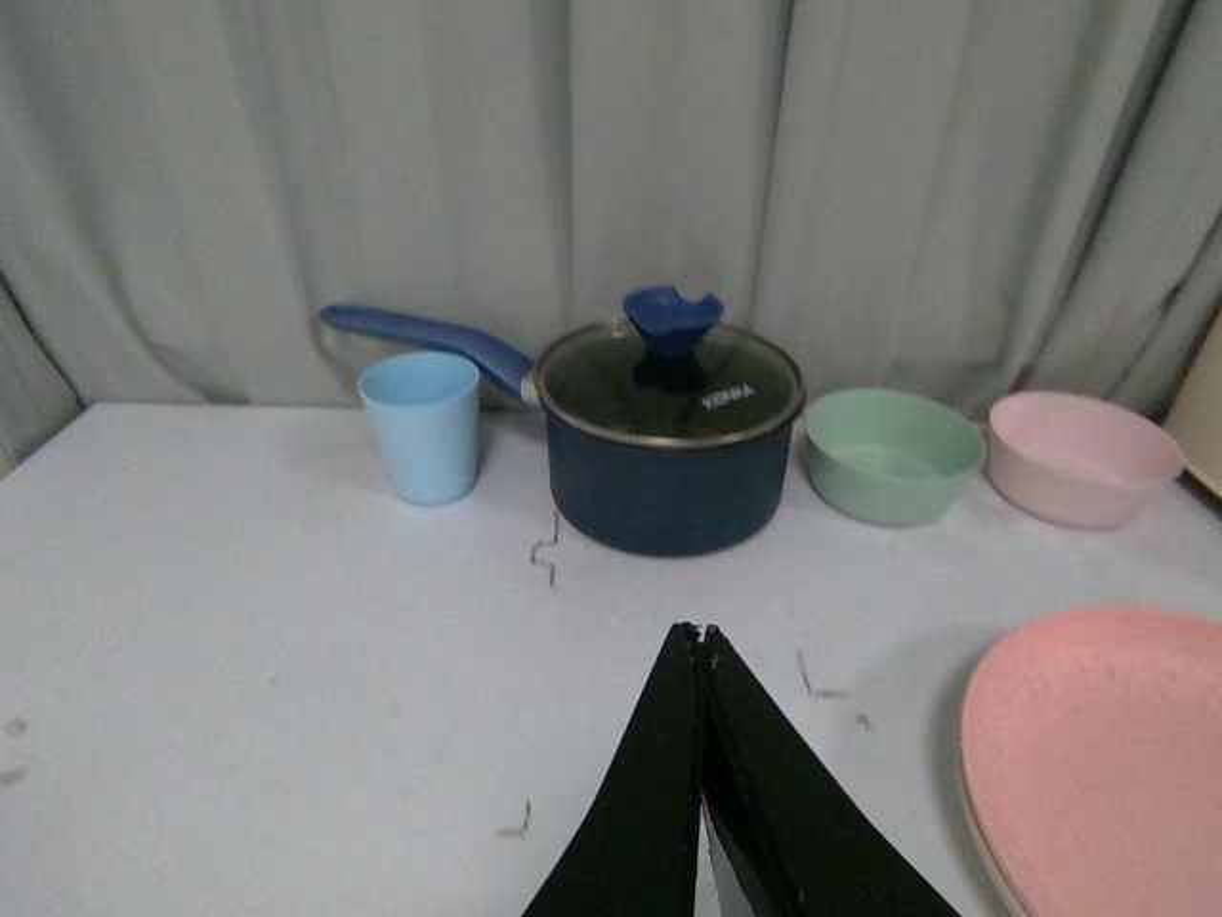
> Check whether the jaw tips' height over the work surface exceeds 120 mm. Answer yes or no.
Yes
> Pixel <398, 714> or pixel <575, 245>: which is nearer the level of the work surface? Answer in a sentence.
Of pixel <398, 714> and pixel <575, 245>, pixel <398, 714> is lower.
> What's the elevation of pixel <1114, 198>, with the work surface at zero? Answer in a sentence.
Measured up from the work surface, pixel <1114, 198> is at 187 mm.
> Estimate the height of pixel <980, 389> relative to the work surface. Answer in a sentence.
Relative to the work surface, the height of pixel <980, 389> is 40 mm.
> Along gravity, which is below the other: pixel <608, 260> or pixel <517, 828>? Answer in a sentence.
Of pixel <608, 260> and pixel <517, 828>, pixel <517, 828> is lower.
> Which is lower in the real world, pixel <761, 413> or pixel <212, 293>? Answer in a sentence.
Of pixel <761, 413> and pixel <212, 293>, pixel <761, 413> is lower.
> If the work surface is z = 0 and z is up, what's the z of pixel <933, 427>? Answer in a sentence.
Relative to the work surface, the height of pixel <933, 427> is 32 mm.
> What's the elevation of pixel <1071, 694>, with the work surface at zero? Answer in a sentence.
Measured up from the work surface, pixel <1071, 694> is at 16 mm.
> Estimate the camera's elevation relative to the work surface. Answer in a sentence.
The camera is 313 mm above the work surface.
